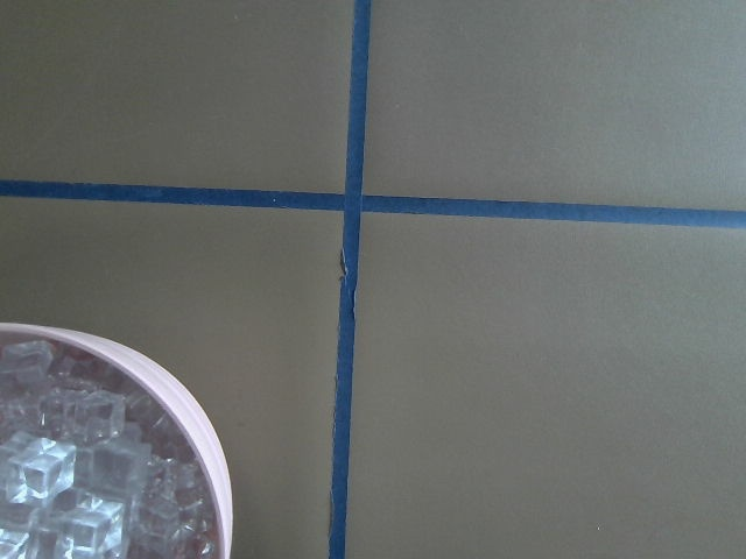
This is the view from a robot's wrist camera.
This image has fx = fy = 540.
Prompt: Planning a pinch grasp: is the ice at x=40, y=472 narrower than the 20 mm finger gap? Return a boolean.
Response: False

Prompt: Quick one: depth of the ice at x=40, y=472 (millimeters)? A rough figure will do.
Response: Roughly 276 mm.

